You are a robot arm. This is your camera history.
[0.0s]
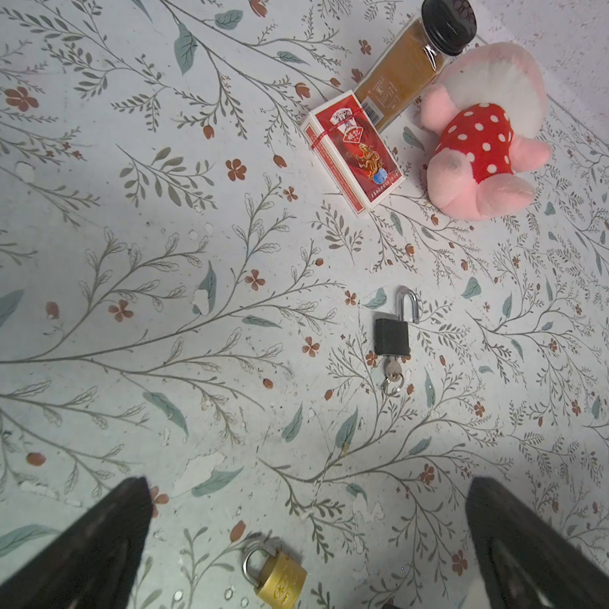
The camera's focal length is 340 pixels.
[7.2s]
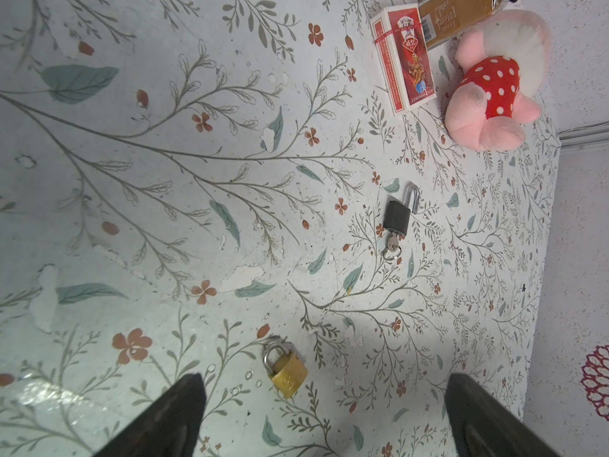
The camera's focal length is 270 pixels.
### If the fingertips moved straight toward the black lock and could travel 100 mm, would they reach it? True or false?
false

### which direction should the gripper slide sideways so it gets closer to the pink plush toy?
right

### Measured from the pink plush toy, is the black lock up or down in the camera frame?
down

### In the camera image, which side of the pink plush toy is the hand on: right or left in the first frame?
left

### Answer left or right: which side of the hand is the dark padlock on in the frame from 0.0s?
right

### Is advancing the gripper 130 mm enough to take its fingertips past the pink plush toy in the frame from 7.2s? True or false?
false

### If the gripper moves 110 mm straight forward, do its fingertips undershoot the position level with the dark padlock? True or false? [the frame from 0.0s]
true

